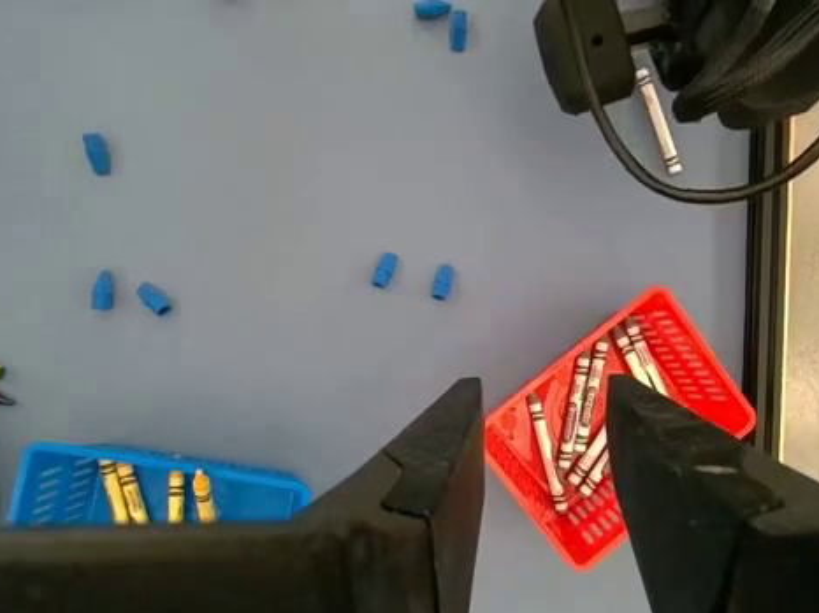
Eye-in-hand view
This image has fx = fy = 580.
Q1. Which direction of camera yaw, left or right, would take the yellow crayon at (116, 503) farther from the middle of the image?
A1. right

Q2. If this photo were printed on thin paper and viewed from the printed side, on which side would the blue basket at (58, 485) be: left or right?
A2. left

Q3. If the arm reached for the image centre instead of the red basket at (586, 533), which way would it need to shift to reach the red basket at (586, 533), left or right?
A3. right

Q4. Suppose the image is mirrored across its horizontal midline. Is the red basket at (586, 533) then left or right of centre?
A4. right

